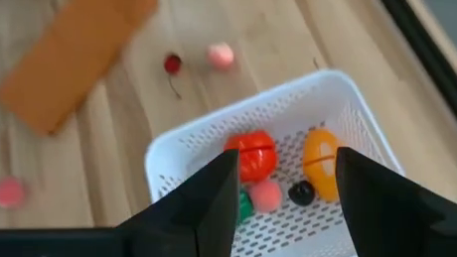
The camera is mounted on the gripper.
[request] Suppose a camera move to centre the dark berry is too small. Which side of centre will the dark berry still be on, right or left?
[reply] right
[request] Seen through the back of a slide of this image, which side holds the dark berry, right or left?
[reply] left
